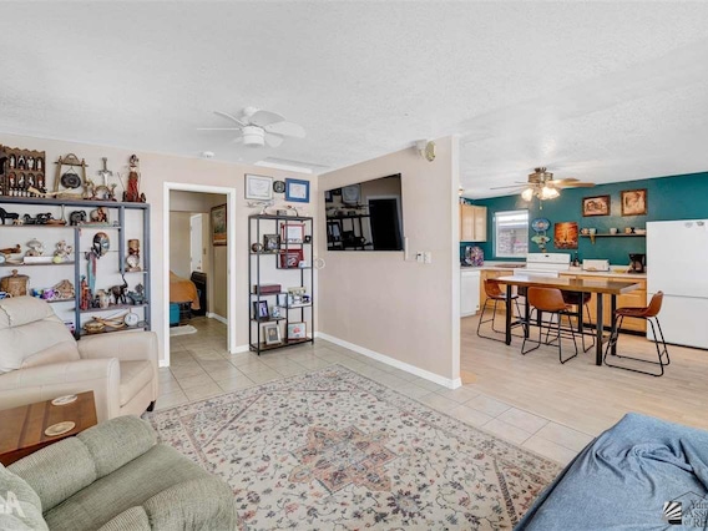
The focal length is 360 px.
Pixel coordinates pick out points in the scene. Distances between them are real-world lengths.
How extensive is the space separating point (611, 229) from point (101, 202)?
23.5 feet

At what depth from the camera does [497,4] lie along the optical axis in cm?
159

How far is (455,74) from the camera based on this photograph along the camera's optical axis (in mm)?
2222

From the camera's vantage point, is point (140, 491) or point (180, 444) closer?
point (140, 491)

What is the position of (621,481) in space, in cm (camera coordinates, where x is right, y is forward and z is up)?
(89, 120, -72)

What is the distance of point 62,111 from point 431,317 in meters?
3.62

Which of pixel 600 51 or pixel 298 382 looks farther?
pixel 298 382

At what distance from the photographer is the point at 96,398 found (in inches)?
88.5

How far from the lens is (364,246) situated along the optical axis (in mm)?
4429

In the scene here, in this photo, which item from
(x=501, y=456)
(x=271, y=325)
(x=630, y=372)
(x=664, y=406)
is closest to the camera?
(x=501, y=456)

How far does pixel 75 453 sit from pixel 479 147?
13.1 ft

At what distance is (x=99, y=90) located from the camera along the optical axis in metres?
2.47

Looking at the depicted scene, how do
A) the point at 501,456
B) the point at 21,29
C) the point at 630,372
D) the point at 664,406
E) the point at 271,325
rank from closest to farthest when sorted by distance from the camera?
1. the point at 21,29
2. the point at 501,456
3. the point at 664,406
4. the point at 630,372
5. the point at 271,325

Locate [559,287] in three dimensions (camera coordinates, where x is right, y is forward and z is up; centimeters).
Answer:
(243, 427, -26)

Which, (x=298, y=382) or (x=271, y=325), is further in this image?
(x=271, y=325)

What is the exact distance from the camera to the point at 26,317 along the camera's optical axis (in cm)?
259

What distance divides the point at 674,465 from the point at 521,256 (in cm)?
656

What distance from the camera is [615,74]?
2.22 meters

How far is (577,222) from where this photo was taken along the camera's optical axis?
6.38m

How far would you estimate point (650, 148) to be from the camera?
3.92m

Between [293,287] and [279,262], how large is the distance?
0.41 meters

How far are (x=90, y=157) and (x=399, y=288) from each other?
11.5 ft

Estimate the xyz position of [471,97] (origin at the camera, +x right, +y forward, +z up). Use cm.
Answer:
(84, 257, 119)
